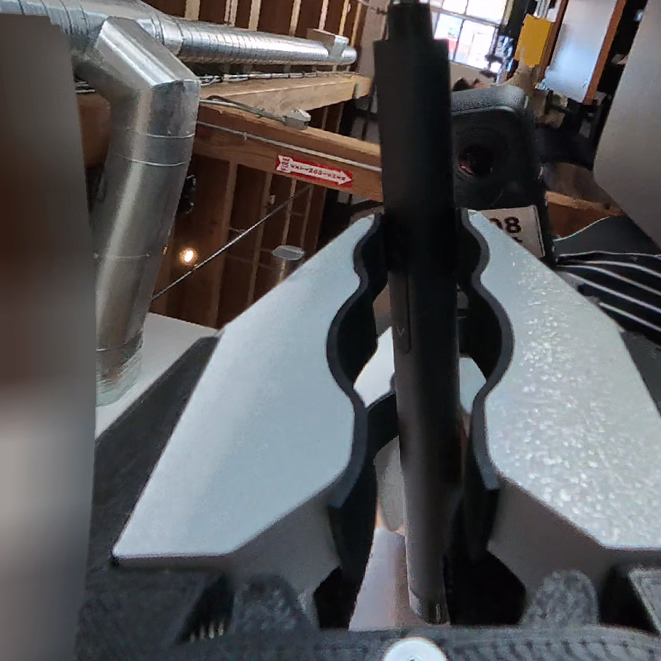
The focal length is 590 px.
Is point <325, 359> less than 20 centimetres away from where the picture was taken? yes
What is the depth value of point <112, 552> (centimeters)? about 7.2 centimetres
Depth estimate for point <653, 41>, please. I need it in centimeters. about 25.3 centimetres
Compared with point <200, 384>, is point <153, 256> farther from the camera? yes
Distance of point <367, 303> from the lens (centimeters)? about 10.7 centimetres
